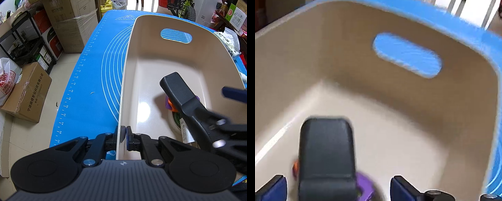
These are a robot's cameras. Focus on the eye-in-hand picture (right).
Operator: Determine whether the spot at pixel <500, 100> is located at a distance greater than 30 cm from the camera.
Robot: no
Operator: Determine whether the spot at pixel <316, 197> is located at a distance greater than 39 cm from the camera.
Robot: no
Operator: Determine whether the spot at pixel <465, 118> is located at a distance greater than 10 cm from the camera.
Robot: yes
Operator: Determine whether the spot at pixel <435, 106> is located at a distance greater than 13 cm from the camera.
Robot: yes
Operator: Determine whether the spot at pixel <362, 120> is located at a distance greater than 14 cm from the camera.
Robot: yes
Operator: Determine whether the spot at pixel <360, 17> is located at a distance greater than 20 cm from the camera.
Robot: yes
